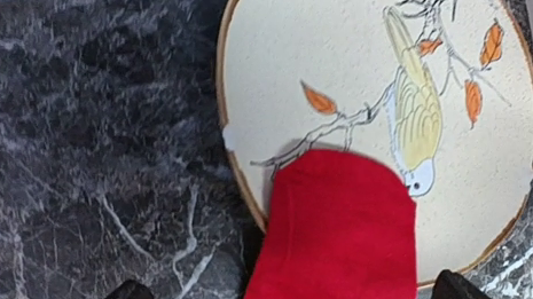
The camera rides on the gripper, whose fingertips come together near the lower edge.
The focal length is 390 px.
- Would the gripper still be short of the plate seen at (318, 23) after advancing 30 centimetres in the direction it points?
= No.
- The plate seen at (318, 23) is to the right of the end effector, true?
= Yes.
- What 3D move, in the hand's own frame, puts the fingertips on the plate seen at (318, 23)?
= Right by 1.5 centimetres, up by 3.7 centimetres, forward by 13.3 centimetres.
